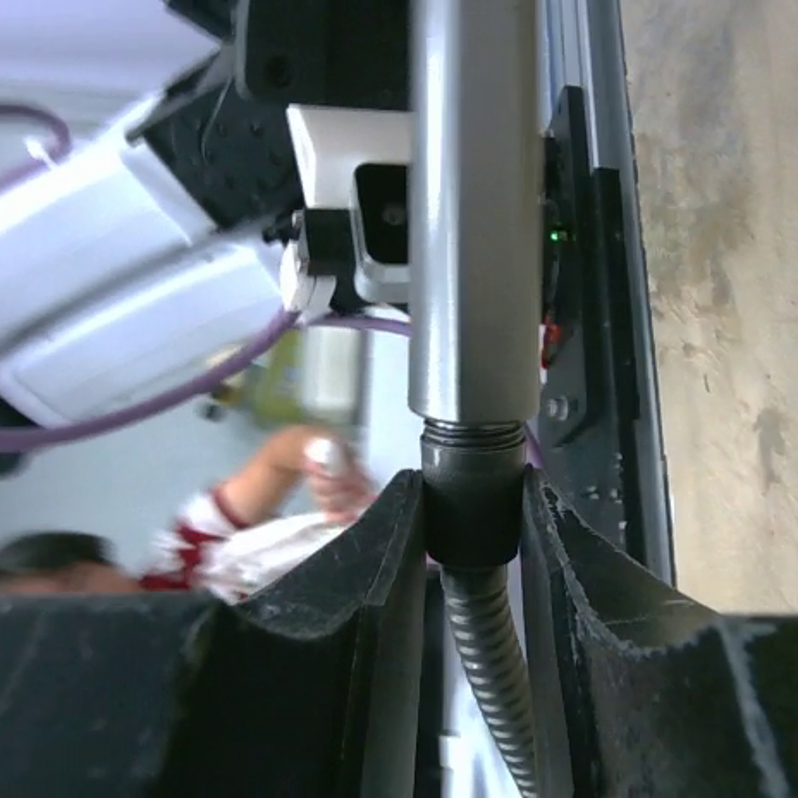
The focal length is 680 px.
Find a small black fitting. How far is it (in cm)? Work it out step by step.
Pixel: (473, 463)
Edge pixels: (472, 425), (472, 568)
Apparent size = 568 - 425 = 143 px
Actual size: about 2.8 cm
Depth = focal length * actual size / apparent size = 680 * 2.8 / 143 = 13.3 cm
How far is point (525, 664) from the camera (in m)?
0.138
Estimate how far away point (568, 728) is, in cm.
7.6
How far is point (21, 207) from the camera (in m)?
0.307
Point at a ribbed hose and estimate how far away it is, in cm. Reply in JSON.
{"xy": [477, 601], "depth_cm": 13.3}
